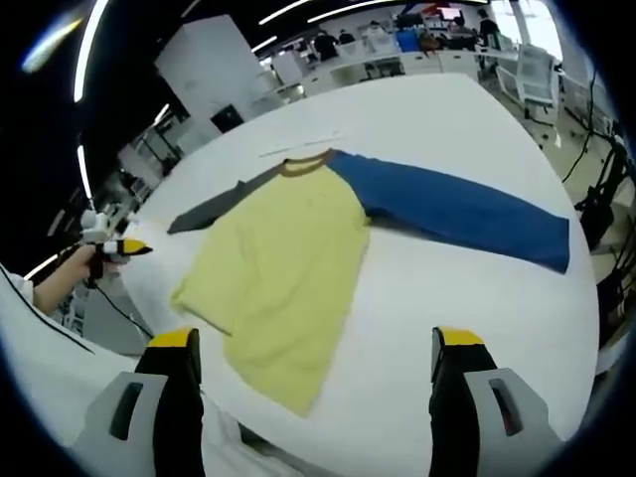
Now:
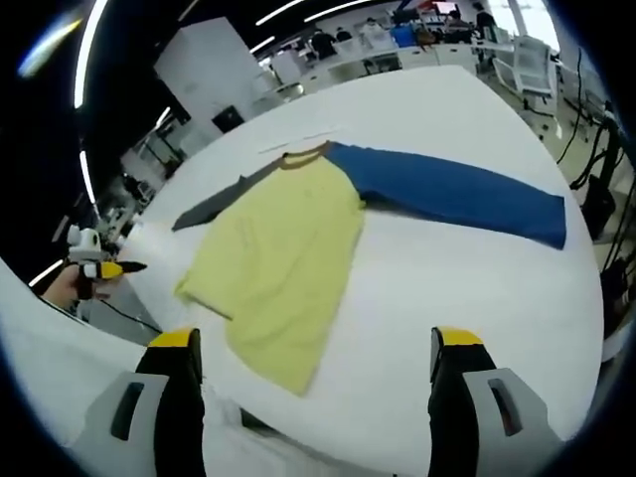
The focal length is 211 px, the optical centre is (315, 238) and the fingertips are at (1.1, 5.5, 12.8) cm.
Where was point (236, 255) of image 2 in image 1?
[234, 267]
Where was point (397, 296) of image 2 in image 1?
[402, 318]
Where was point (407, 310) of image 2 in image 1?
[412, 332]
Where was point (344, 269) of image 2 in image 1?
[348, 289]
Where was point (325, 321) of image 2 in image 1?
[329, 343]
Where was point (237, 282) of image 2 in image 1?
[235, 296]
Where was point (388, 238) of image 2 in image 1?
[393, 257]
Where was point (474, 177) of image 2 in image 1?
[479, 195]
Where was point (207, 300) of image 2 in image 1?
[204, 313]
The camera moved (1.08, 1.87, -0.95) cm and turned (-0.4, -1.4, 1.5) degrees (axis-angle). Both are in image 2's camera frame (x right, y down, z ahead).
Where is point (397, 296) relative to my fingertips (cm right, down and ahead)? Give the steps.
Same point in image 1: (402, 318)
Lens distortion: too large to triangulate
Depth: about 18.9 cm
Right of the camera: about 8.1 cm
Down from the camera: about 5.7 cm
From the fingertips = (right, down, depth) - fingertips = (8.1, 5.7, 18.9) - (1.1, 5.5, 12.8) = (7.0, 0.2, 6.1) cm
Would closing now pinch that exact spot? no
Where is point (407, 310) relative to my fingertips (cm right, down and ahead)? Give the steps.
Same point in image 1: (412, 332)
Lens distortion: too large to triangulate
Depth: about 17.6 cm
Right of the camera: about 8.7 cm
Down from the camera: about 6.8 cm
From the fingertips = (right, down, depth) - fingertips = (8.7, 6.8, 17.6) - (1.1, 5.5, 12.8) = (7.6, 1.3, 4.8) cm
Would closing now pinch that exact spot? no
